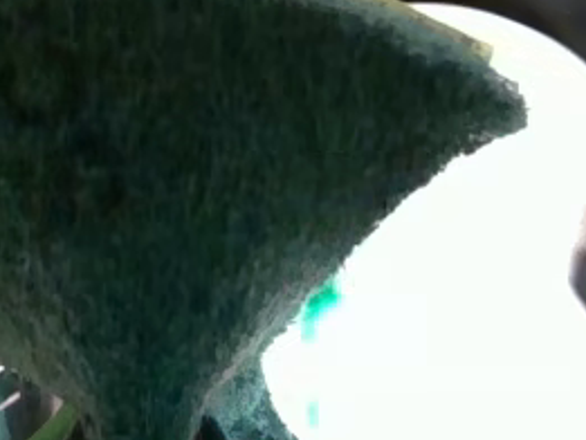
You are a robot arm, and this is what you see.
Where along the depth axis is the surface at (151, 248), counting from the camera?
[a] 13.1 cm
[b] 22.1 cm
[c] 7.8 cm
c
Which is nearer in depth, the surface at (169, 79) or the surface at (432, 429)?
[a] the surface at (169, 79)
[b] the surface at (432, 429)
a
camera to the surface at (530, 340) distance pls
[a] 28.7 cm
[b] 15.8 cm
a
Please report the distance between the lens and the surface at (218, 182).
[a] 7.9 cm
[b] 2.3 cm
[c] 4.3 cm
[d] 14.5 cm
a
